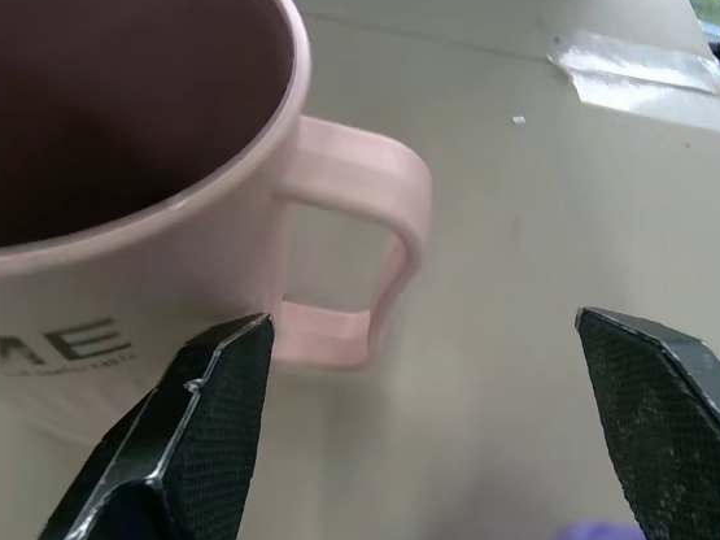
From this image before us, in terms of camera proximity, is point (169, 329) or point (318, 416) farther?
point (318, 416)

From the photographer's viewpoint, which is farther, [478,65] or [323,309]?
[478,65]

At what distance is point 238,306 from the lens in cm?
9.3

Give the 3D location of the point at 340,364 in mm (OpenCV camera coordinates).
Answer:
(-6, 27, 150)

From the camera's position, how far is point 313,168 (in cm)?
9.3

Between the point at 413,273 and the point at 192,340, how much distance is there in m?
0.05

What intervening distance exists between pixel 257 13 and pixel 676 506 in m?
0.10

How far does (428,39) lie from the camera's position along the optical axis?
25.1 centimetres

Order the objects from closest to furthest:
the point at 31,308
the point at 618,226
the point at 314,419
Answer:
1. the point at 31,308
2. the point at 314,419
3. the point at 618,226

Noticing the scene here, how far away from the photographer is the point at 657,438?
0.239 feet

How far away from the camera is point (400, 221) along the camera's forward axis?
0.10 meters

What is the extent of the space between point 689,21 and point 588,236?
23.0 cm

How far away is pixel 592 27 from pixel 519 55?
0.07 m

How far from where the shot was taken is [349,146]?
0.10 m

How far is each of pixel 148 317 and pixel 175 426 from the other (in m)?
0.02

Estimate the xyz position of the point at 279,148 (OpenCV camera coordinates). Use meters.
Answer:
(-0.012, -0.019, 0.080)

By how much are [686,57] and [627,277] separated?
0.19 m

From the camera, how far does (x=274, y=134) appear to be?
0.08 metres

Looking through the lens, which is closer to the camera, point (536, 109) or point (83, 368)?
point (83, 368)

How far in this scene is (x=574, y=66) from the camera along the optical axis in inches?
10.35

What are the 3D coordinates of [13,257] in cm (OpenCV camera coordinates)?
(-4.1, -0.1, 6.2)

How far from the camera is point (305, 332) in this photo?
15.0 cm

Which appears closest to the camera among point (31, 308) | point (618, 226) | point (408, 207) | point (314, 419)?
point (31, 308)
